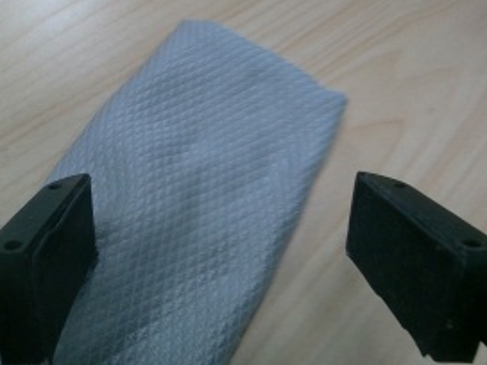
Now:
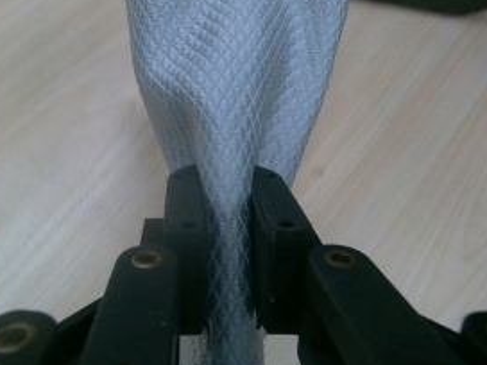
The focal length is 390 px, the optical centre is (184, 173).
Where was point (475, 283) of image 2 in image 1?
out of view
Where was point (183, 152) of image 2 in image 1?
moved
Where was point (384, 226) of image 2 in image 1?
out of view
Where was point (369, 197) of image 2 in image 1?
out of view
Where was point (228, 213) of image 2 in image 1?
moved
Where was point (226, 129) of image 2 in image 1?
moved
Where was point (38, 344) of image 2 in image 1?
on the gripper
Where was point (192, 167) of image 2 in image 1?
on the gripper
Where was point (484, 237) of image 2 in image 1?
out of view
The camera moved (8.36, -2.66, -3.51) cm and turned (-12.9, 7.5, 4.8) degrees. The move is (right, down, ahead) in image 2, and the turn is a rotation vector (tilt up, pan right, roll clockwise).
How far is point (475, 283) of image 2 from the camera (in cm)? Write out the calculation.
Match in image 1: out of view, so can't triangulate
Depth ≈ 18.4 cm
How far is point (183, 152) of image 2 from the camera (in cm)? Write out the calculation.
Match in image 1: it moved, so can't triangulate
Depth ≈ 10.3 cm
